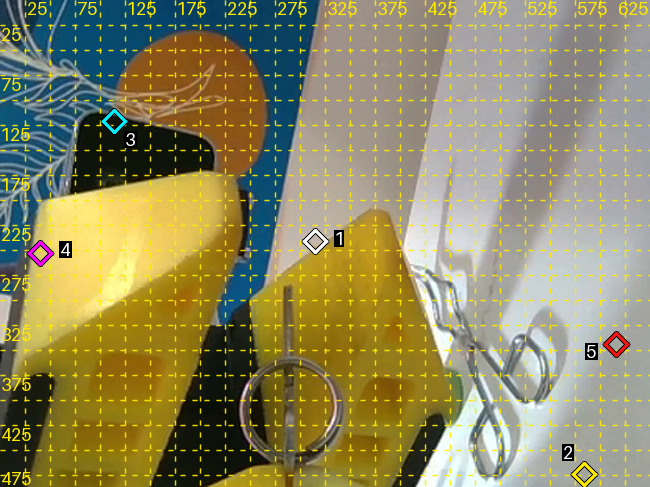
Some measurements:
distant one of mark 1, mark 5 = Mark 1
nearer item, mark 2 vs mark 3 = Mark 3
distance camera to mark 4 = 9.7 cm
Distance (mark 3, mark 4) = 9.6 cm
